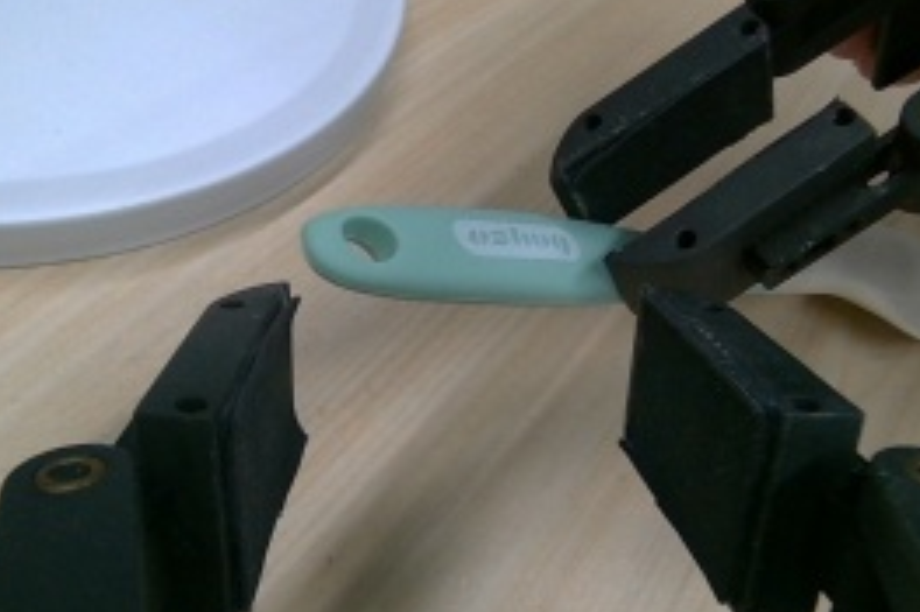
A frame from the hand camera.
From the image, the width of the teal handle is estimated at 13 mm.
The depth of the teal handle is 106 mm.
